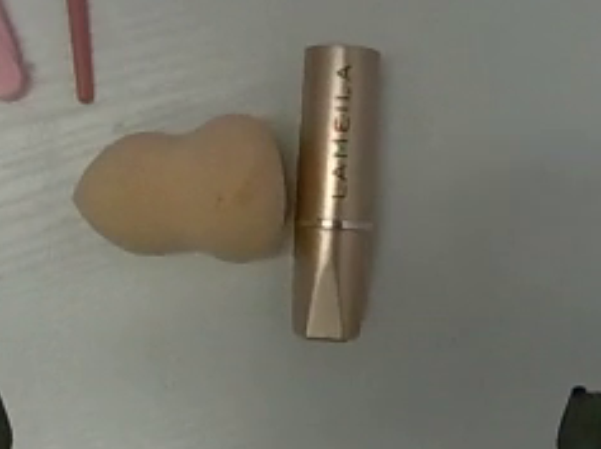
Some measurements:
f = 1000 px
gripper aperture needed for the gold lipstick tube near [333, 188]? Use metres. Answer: 0.02
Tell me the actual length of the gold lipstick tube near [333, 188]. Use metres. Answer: 0.08
